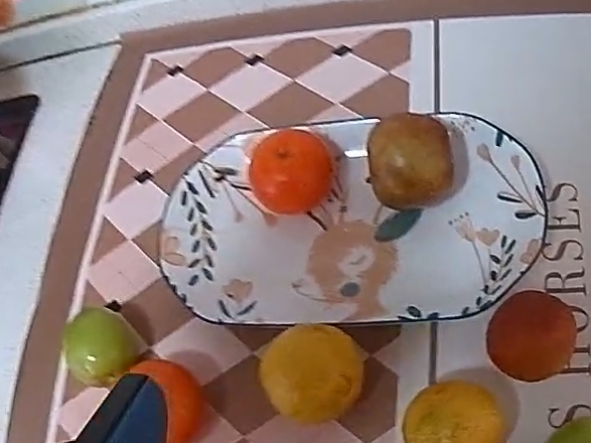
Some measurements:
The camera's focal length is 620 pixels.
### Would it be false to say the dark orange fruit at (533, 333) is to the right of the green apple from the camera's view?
no

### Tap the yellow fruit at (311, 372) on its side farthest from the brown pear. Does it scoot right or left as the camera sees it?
right

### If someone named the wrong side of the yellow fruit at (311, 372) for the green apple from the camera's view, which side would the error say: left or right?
right

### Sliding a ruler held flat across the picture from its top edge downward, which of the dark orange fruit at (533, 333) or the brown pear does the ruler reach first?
the brown pear

